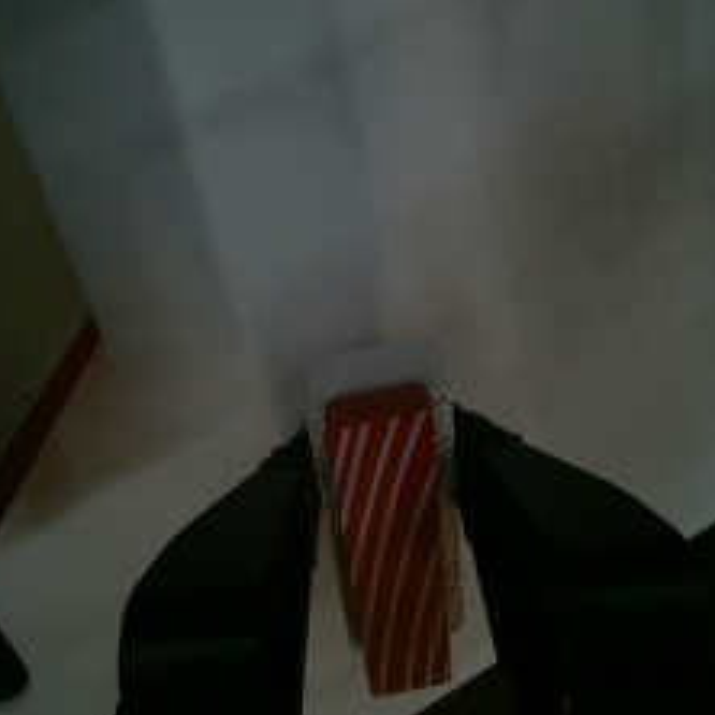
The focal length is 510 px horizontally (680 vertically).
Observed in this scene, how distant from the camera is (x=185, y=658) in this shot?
0.070 m

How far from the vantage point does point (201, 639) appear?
0.070 metres

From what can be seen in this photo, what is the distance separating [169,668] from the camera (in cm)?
7.0

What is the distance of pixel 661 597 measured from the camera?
2.77 inches
